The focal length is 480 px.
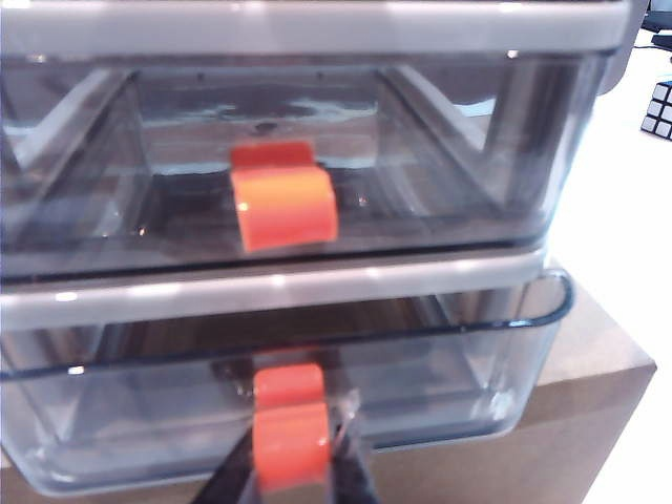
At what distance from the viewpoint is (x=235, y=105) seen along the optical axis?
0.088 m

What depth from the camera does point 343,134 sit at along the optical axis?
9.7 cm

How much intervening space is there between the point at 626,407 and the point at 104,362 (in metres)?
0.169

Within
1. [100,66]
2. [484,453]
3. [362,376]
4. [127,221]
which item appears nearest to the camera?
[100,66]

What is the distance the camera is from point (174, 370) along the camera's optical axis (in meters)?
0.114

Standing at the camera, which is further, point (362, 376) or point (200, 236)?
point (362, 376)

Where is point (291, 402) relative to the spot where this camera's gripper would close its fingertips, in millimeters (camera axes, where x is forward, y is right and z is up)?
(18, -3, 3)

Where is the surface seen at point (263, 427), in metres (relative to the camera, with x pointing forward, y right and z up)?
(0.104, -0.018, -0.038)

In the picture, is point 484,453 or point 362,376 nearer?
point 362,376

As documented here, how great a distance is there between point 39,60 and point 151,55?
0.016 m

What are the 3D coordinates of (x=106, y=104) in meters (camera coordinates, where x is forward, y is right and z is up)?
(0.084, -0.042, 0.026)

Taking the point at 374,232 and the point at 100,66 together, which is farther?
the point at 374,232

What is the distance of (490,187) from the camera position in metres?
0.111

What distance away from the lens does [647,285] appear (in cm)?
35.1

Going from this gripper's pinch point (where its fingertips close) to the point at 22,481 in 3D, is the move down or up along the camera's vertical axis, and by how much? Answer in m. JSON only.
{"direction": "down", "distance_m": 0.023}

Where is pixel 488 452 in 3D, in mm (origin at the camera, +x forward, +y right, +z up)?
(167, 50, -69)

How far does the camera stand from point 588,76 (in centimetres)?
9.5

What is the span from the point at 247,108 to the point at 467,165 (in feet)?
0.163

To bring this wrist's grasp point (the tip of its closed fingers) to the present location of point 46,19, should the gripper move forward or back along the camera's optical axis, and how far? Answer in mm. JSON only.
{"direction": "back", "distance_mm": 27}

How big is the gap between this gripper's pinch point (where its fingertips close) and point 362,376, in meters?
0.031

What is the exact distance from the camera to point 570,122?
105 millimetres

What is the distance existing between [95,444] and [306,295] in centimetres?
6.5

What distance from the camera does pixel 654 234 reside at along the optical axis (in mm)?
413

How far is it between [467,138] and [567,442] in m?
0.129

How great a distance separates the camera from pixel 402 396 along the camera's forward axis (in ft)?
0.419

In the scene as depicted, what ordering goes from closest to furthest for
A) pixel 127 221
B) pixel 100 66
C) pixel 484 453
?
pixel 100 66 < pixel 127 221 < pixel 484 453

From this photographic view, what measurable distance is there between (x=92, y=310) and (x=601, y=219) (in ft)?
1.441
